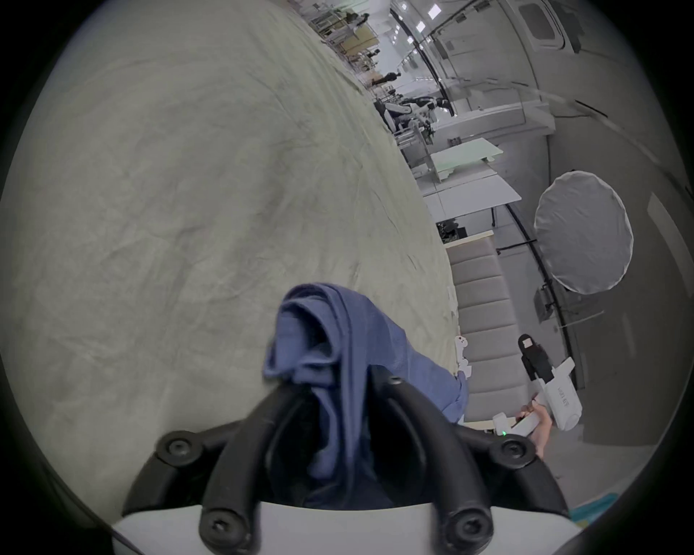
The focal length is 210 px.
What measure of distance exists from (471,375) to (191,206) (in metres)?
1.16

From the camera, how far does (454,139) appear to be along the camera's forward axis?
13.637ft

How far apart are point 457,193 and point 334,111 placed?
3466mm

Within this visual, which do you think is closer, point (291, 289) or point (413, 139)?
point (291, 289)

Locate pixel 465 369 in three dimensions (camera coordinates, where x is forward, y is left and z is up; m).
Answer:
(0.777, -0.534, -0.413)

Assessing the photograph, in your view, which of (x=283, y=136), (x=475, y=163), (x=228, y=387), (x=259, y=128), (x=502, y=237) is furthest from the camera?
(x=502, y=237)

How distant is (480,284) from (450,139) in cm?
519.2

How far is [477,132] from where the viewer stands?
151.35 inches

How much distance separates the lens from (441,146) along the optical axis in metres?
4.33

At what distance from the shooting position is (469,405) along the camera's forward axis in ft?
2.50

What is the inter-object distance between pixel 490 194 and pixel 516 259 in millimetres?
6228

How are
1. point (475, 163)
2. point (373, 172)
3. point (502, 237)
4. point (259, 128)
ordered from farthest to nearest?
point (502, 237)
point (475, 163)
point (373, 172)
point (259, 128)

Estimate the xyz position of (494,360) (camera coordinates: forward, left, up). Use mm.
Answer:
(809, -741, -412)

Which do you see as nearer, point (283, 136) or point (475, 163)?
point (283, 136)

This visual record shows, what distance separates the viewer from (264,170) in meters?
0.11

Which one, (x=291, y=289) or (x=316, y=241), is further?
(x=316, y=241)

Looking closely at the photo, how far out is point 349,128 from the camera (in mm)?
280

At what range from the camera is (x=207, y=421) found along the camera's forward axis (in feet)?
0.17

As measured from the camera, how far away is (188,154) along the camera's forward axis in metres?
0.07

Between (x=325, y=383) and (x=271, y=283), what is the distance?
2.20 inches

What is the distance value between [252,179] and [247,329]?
0.272 feet

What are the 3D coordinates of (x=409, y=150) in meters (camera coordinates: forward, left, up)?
(4.387, -1.571, 3.209)

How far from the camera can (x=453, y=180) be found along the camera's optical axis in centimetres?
323.5
